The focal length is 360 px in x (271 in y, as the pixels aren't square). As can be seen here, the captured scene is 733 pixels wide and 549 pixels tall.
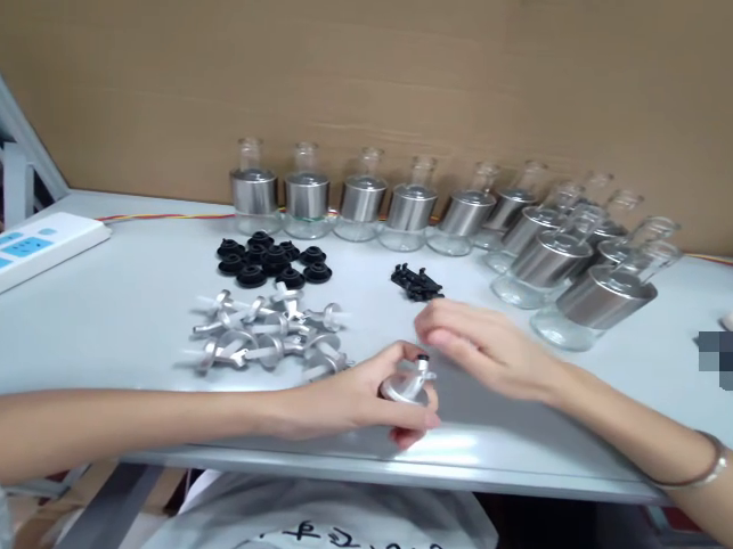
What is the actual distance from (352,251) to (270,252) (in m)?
0.117

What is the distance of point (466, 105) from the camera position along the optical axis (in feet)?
1.329

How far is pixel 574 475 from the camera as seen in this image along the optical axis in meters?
0.272

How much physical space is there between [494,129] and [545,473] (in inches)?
17.24

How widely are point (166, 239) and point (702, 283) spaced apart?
69.1cm

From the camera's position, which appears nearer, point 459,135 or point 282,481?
point 282,481

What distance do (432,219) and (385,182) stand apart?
9.3 cm

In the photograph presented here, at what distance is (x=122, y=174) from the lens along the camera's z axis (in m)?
0.545

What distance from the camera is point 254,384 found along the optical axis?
11.82 inches

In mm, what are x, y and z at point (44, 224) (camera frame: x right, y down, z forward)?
(-364, -75, 390)

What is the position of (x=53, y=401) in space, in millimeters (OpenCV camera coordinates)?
(-188, 100, 215)

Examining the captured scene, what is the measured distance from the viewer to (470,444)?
0.277 m

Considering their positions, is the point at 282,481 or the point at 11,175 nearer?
the point at 282,481

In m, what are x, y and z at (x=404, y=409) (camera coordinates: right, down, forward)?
(0.023, 0.110, 0.230)

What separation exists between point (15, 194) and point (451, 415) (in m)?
0.608

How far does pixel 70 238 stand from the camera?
14.74 inches

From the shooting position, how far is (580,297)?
1.092 feet

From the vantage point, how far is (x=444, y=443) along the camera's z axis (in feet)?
0.909

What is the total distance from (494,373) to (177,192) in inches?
21.62

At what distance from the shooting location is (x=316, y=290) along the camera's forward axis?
1.276ft
